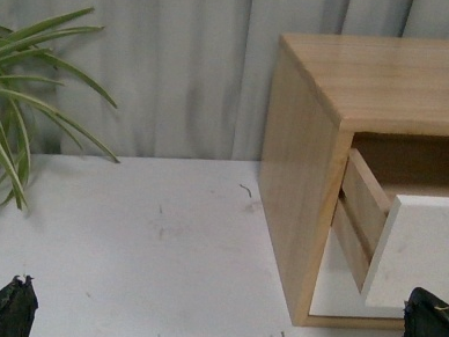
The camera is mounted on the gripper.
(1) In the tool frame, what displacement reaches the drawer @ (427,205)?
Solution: right: 12.9 cm, down: 6.3 cm, forward: 13.1 cm
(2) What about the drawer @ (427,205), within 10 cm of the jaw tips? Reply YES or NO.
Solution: NO
